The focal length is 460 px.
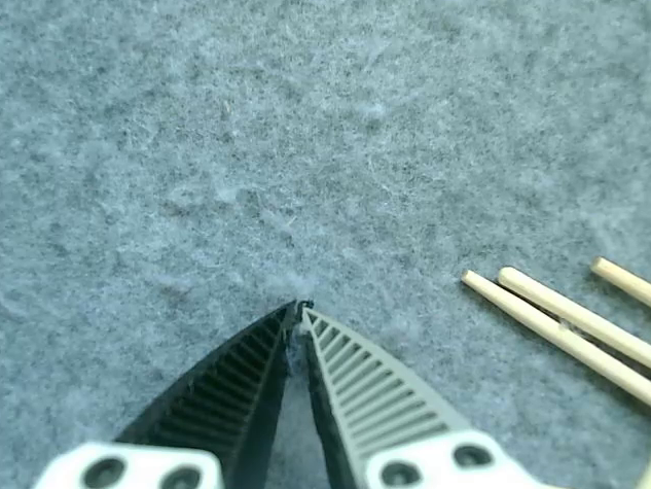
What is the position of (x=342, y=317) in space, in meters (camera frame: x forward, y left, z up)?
(0.135, -0.005, -0.021)

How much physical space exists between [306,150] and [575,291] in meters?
0.09

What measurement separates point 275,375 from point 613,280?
0.10 meters

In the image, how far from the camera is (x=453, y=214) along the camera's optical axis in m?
0.14

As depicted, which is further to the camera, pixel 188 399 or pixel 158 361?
pixel 158 361

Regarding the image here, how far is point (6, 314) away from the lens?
13.4 cm

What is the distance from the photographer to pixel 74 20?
5.53 inches

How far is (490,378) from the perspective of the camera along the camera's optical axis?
13.5cm

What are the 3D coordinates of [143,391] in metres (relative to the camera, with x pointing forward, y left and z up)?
(0.133, 0.052, -0.042)

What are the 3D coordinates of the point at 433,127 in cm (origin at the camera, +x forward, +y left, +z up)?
(14.0, -3.3, 3.5)

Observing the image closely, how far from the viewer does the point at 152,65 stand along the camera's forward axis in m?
0.14

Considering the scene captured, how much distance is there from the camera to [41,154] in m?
0.14

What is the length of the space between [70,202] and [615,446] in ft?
0.57

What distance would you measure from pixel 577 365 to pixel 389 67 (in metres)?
0.10

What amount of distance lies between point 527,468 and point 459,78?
11.6cm

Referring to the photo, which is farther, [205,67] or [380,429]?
[205,67]

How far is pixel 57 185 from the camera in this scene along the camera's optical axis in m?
0.14

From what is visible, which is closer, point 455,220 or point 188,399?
point 188,399

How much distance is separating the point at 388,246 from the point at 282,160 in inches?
1.60

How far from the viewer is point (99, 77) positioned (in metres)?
0.14

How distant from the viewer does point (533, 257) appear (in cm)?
13.8
